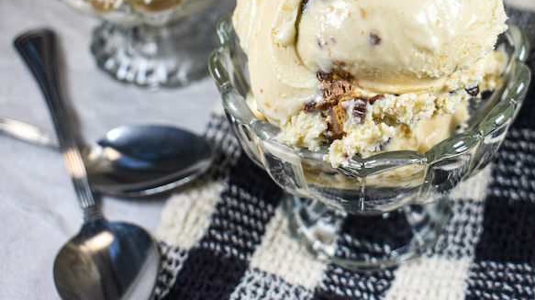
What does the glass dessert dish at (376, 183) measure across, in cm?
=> 9.8 cm.
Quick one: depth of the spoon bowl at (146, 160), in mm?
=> 374 mm.
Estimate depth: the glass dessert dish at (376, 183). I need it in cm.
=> 31.2 cm.
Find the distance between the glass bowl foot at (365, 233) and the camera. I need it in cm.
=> 35.7 cm.
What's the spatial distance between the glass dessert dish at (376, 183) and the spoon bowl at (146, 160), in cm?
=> 10.7 cm.
